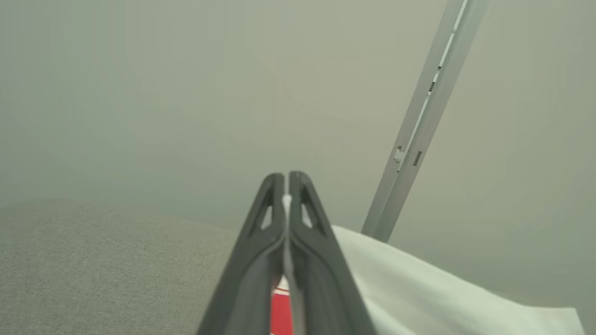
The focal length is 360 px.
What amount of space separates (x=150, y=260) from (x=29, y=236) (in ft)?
0.447

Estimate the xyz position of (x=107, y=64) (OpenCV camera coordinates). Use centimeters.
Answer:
(-38.4, -20.8, 68.0)

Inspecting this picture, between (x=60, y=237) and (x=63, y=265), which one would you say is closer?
(x=63, y=265)

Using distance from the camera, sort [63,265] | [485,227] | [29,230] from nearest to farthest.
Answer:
[63,265] → [29,230] → [485,227]

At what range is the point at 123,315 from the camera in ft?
0.980

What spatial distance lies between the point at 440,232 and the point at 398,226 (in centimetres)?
10.4

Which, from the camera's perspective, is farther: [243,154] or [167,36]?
[243,154]

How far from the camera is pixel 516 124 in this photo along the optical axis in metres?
0.800

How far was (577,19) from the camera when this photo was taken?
0.741 meters

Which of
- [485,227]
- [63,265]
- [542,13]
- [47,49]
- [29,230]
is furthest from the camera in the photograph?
[485,227]

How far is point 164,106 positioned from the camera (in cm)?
71.7

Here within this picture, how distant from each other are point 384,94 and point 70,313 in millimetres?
666

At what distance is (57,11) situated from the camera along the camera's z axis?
2.098 ft

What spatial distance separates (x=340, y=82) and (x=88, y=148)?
0.556 meters

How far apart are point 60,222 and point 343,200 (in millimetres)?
571

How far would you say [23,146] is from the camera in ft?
2.328

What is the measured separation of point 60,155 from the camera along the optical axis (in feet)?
2.374

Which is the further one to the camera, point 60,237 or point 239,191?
point 239,191

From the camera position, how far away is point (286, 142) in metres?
0.767

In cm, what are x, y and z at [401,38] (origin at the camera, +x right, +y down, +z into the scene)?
(21.0, -26.3, 72.8)

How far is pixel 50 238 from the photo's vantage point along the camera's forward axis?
0.372m

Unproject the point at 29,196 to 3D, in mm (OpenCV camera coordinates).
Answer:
(-600, 66, 742)

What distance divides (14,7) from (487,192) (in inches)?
42.36
